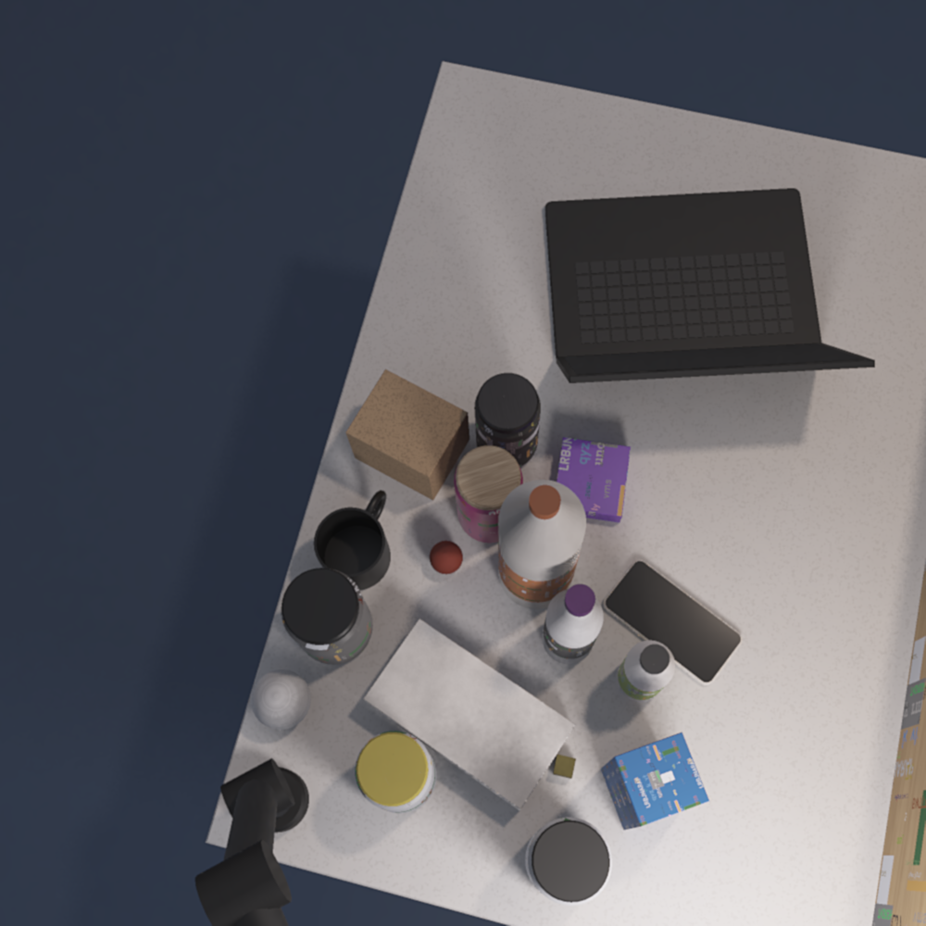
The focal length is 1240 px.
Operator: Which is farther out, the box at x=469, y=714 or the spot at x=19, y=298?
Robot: spot at x=19, y=298
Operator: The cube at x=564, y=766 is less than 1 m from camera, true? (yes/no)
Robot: no
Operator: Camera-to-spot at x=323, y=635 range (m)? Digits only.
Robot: 1.31
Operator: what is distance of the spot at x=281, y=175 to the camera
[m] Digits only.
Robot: 2.54
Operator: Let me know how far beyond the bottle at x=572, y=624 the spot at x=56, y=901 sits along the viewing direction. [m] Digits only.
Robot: 0.86
